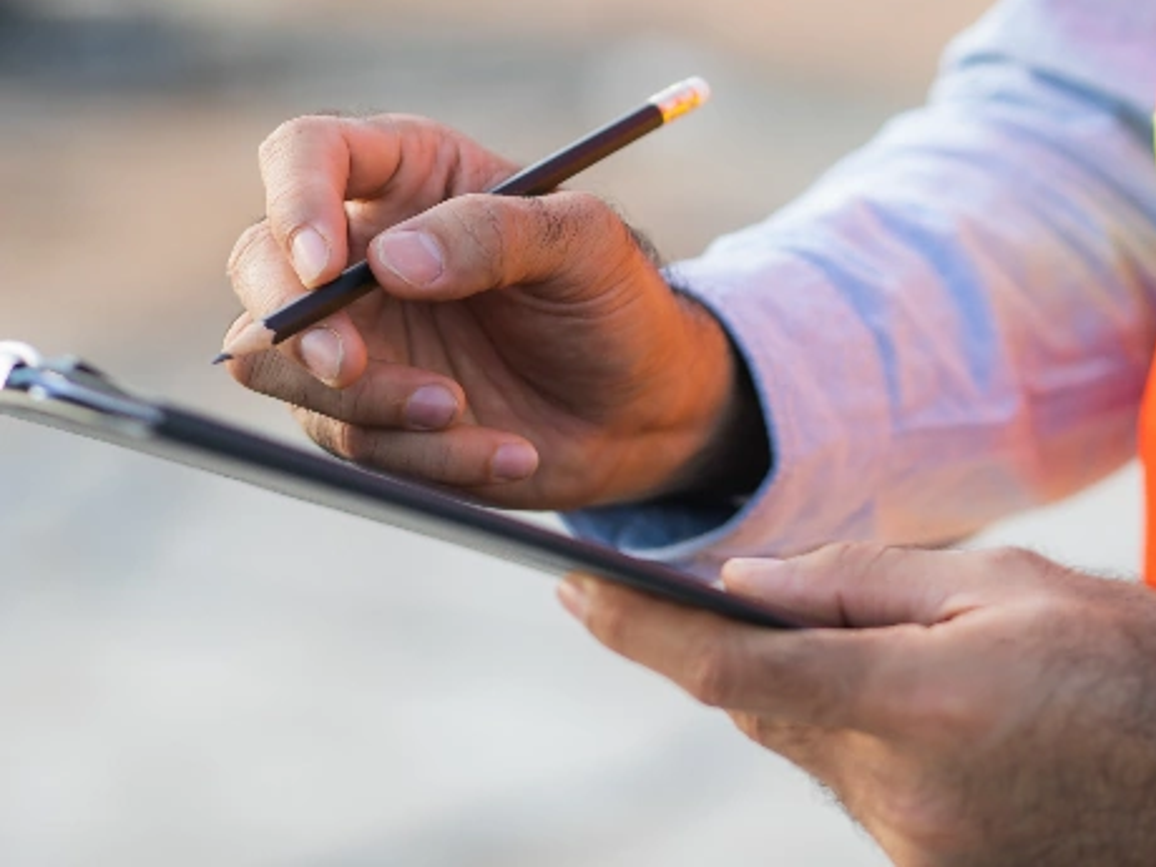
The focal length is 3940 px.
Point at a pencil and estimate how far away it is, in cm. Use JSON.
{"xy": [511, 184], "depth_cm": 111.9}
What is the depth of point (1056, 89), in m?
1.26
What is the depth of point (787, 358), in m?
1.18
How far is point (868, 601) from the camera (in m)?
0.98
